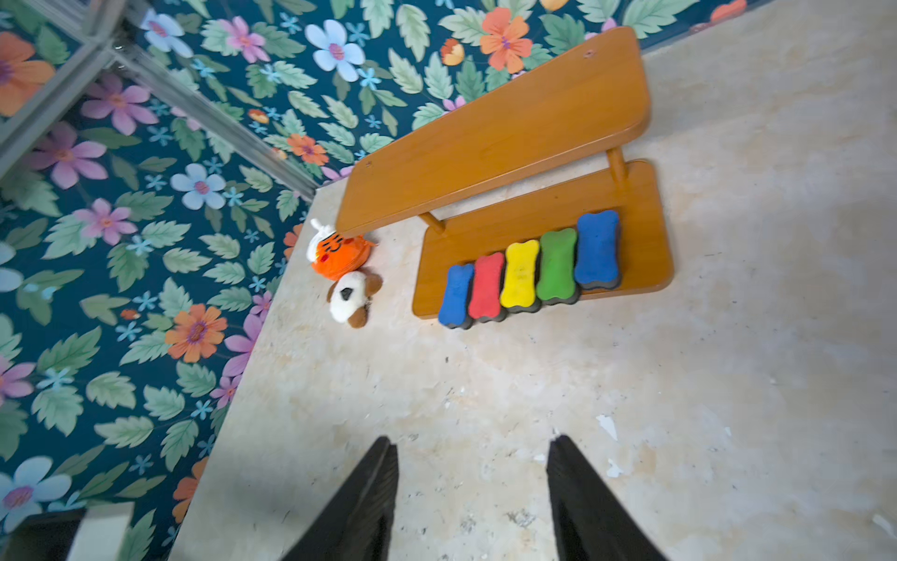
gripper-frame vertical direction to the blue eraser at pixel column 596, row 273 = down
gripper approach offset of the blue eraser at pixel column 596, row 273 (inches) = 7.3
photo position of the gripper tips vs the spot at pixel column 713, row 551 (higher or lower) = higher
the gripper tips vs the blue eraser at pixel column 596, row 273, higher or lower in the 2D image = lower
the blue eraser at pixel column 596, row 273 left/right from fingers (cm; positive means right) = +11.6
